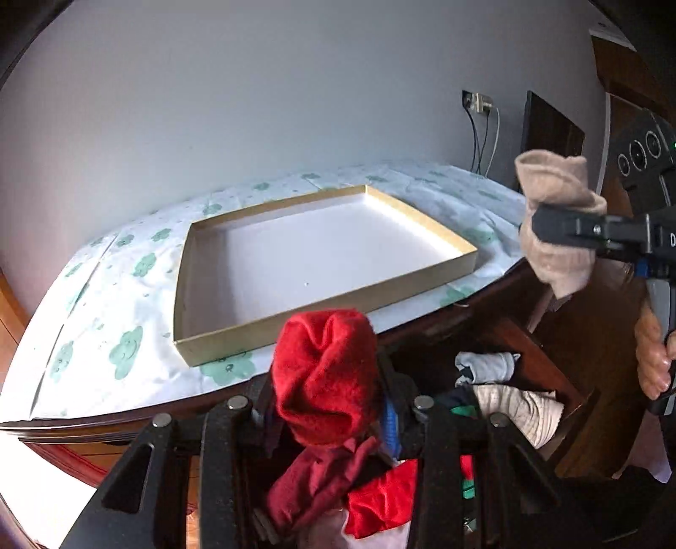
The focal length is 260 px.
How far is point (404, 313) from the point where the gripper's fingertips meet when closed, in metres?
0.120

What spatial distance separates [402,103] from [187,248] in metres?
0.704

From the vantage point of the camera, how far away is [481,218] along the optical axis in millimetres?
372

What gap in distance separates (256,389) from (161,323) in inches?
7.76

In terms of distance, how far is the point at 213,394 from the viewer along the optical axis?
0.564ft

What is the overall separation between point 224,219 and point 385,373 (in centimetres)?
36.5

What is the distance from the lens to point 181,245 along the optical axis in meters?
0.351

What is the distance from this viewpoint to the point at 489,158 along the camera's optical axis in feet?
2.645

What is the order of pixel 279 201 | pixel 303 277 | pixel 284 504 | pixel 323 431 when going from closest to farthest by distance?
pixel 323 431 < pixel 284 504 < pixel 303 277 < pixel 279 201

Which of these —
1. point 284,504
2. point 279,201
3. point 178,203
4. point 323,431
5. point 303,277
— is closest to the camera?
point 323,431

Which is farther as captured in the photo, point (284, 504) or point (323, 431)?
point (284, 504)

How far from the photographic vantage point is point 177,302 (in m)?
0.214

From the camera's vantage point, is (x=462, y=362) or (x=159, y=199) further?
(x=159, y=199)

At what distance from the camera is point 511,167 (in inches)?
34.29

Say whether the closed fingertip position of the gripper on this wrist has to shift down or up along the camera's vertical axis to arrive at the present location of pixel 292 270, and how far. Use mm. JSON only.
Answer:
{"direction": "up", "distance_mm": 55}

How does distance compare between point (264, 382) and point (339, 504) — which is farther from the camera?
point (339, 504)

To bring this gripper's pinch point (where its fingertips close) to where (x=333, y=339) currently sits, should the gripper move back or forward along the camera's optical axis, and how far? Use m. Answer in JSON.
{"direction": "back", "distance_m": 0.047}

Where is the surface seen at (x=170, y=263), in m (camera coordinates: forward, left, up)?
(0.312, 0.225, 0.036)

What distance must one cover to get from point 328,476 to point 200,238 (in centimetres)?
35.8

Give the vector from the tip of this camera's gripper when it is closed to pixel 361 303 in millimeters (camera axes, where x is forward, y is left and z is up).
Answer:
(93, -27, 23)

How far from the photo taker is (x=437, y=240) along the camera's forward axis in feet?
1.010

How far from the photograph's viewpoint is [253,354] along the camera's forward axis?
199 millimetres

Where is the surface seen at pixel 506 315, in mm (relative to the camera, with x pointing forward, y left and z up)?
(312, -256, -39)

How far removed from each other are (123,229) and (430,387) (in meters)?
0.729

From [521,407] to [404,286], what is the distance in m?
0.228

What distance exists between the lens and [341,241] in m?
0.327

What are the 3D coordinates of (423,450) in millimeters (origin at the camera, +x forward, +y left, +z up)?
(56, -25, -44)
